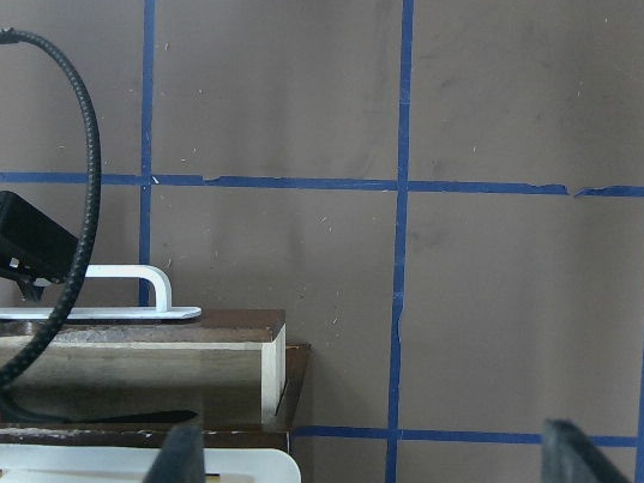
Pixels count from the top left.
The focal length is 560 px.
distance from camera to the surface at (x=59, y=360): 16.3 inches
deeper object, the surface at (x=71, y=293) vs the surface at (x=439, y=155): The surface at (x=439, y=155)
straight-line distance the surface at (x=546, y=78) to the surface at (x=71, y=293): 17.4 inches
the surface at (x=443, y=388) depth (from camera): 21.1 inches
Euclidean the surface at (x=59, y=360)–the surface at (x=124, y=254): 5.7 inches
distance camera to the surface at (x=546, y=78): 20.3 inches
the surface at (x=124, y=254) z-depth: 21.2 inches
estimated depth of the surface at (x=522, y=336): 20.9 inches
